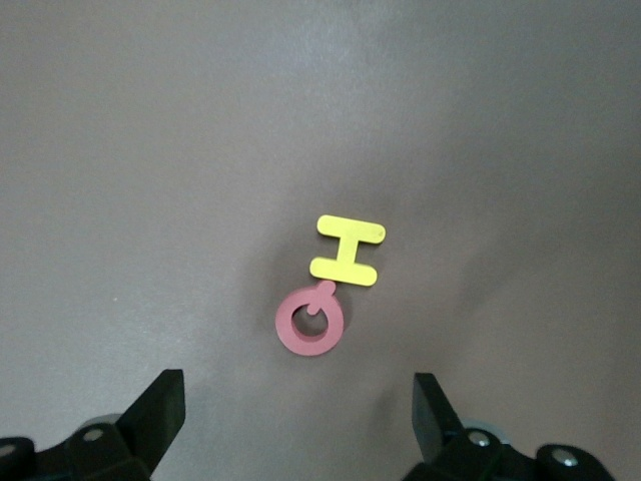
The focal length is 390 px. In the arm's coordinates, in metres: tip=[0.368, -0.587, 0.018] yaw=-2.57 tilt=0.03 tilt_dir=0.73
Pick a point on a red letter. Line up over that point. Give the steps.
Red letter: at (309, 321)
Going straight down, the gripper lands at: (304, 364)
Offset right in the image ~ 0.004 m
Offset up in the image ~ 0.023 m
Image right, in the arm's axes = (cos(yaw), sin(yaw)) = (cos(-2.57), sin(-2.57)) = (-0.841, -0.541)
Image up, in the arm's axes = (-sin(yaw), cos(yaw)) = (0.541, -0.841)
Move = offset right * image right + offset up * image up = 0.004 * (-0.841, -0.541) + 0.023 * (0.541, -0.841) = (0.009, -0.022) m
Target = tip + move = (0.368, -0.587) + (0.009, -0.022) = (0.377, -0.609) m
Distance to move = sqrt(0.009**2 + (-0.022)**2) = 0.024 m
Lined up before the move (within 0.02 m)? 0.024 >= 0.02, so no
